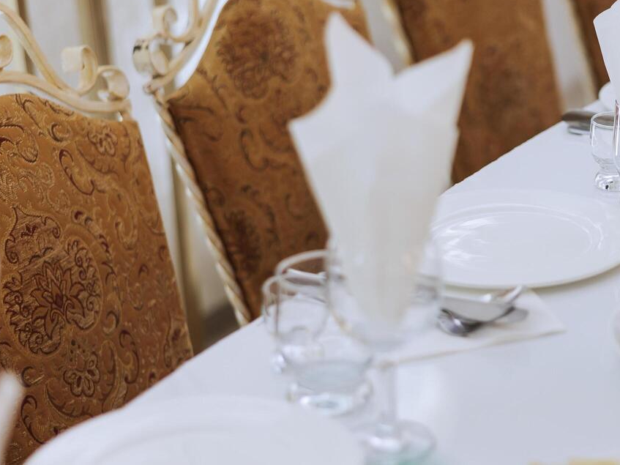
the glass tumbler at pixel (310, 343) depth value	1.36 meters.
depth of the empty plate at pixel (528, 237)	1.64 meters.
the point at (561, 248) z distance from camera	1.61 meters.
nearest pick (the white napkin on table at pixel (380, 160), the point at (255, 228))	The white napkin on table at pixel (380, 160).
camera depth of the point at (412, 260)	1.24 meters.
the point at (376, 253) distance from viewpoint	1.23 meters.
